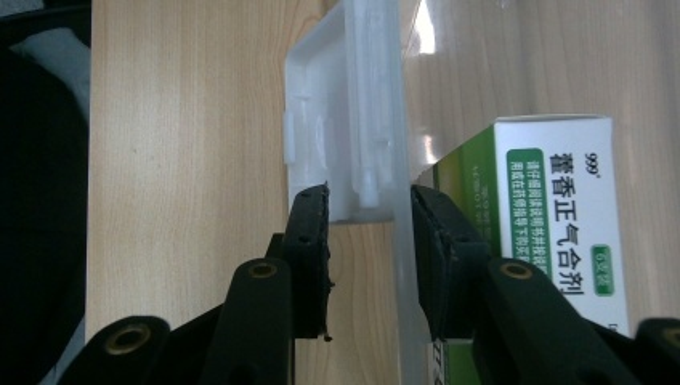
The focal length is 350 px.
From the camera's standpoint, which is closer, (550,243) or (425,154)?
(550,243)

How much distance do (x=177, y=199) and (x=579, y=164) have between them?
177mm

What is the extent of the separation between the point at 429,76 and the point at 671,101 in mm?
124

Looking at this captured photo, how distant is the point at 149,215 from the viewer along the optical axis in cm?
18.5

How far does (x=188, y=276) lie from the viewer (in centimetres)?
18.0

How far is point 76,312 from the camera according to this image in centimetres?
24.4

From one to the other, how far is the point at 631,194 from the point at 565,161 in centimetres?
13.1

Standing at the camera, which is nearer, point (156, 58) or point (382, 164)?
point (382, 164)

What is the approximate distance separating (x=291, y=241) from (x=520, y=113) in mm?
158

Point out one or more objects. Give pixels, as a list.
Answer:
- latch [289,138]

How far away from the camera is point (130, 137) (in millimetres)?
189

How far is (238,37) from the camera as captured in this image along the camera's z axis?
19.3 centimetres

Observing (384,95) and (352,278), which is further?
(352,278)

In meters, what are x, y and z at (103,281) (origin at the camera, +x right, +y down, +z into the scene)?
(-0.124, 0.047, 0.182)

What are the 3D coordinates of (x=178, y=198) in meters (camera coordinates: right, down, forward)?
(-0.085, 0.003, 0.185)

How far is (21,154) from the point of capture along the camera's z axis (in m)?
0.241

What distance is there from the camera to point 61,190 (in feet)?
0.813

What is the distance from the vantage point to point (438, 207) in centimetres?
8.5
